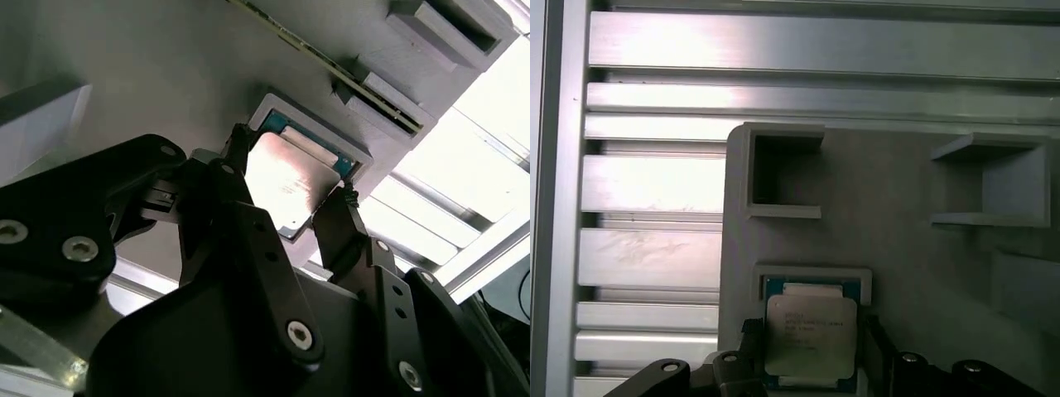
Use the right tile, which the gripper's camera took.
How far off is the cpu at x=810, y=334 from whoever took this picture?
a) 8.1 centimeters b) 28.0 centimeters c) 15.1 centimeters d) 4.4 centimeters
c
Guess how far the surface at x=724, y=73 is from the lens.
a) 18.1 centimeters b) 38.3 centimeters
a
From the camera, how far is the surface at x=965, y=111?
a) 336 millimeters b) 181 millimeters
b
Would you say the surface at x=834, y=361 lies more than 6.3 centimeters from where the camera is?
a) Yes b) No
a
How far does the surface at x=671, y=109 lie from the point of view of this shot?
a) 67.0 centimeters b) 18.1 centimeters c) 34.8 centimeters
b
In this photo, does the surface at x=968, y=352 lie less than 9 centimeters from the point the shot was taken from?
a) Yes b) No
b
